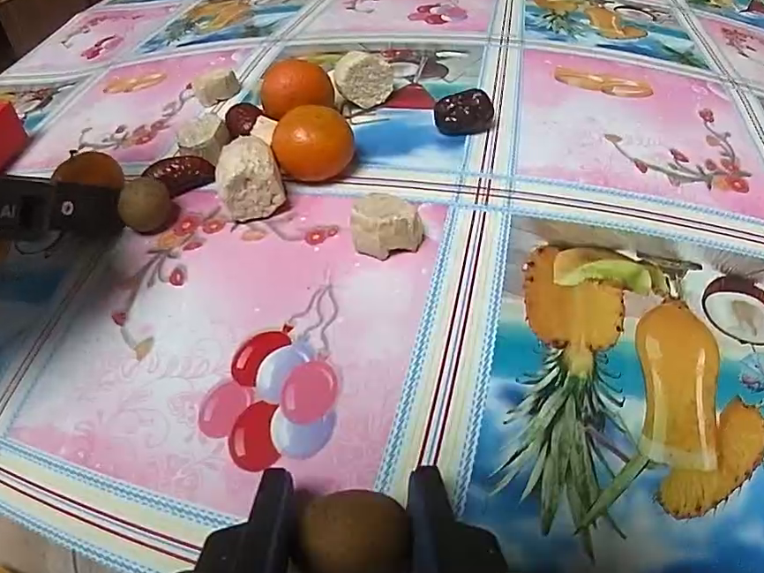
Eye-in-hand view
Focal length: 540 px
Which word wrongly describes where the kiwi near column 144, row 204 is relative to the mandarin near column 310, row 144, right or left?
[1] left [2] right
[2] right

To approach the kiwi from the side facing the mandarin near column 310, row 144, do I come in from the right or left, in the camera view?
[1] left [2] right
[2] right

